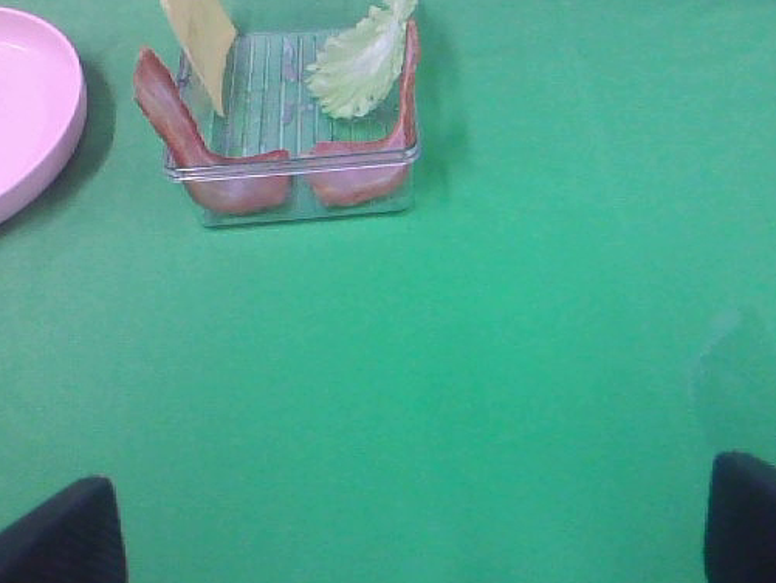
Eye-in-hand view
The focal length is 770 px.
Q: offset fingertips→the cheese slice at (202, 24), gripper frame, all three axes
A: left 4.5 in, up 2.7 in, forward 16.2 in
Q: How far must the fingertips go to be at the bacon at (157, 93)?
A: 13.1 in
